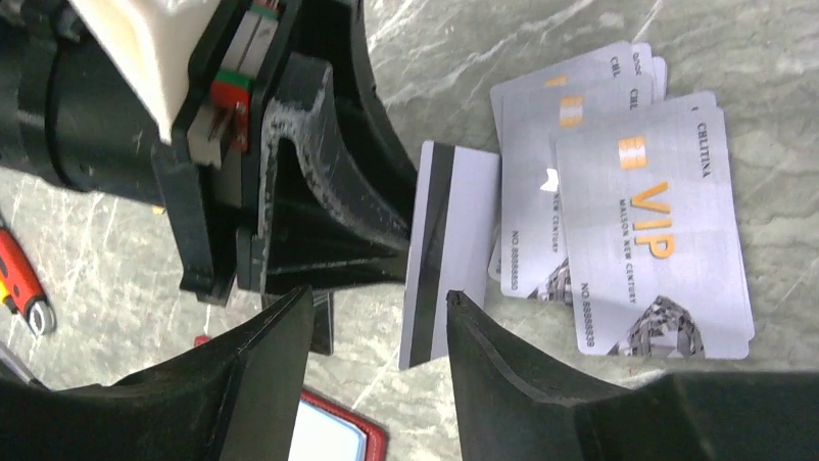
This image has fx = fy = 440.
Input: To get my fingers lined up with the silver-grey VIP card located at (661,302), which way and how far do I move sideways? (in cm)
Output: 10.2 centimeters to the right
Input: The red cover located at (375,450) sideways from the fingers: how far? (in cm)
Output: 0.4 centimeters to the left
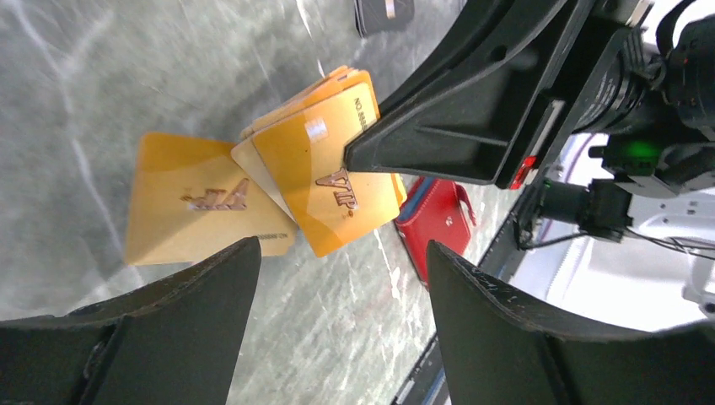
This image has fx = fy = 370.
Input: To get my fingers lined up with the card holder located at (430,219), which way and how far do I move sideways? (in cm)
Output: 6.7 centimeters to the right
